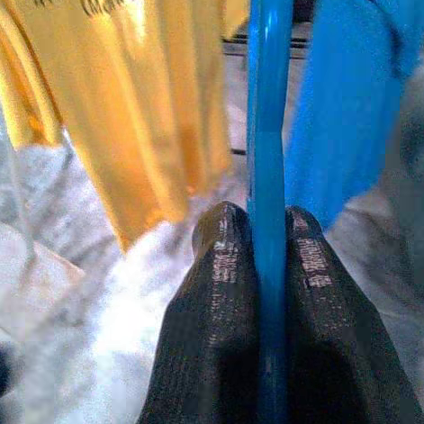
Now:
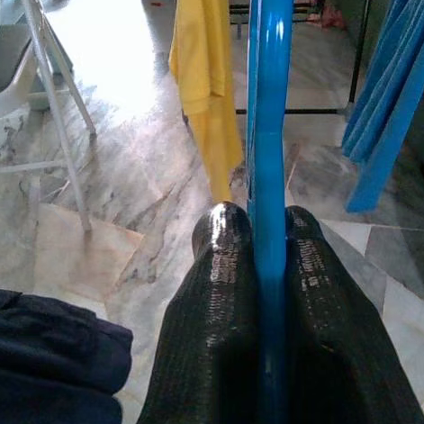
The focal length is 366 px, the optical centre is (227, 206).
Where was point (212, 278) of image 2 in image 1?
on the gripper
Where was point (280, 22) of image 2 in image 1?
moved
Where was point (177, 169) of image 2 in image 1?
hidden
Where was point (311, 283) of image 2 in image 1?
on the gripper
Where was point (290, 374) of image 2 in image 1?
on the gripper
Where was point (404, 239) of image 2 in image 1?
hidden
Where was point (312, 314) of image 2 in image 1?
on the gripper
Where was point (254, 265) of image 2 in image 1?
on the gripper
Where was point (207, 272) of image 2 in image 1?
on the gripper
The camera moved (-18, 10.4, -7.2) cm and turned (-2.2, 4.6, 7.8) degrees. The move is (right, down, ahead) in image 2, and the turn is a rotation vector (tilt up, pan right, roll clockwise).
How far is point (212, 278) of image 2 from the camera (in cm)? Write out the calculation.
Match in image 1: it moves with the camera, so can't triangulate
Depth by eye ≈ 6.5 cm
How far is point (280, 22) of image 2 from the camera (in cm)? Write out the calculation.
Match in image 1: it moved, so can't triangulate
Depth by eye ≈ 6.9 cm
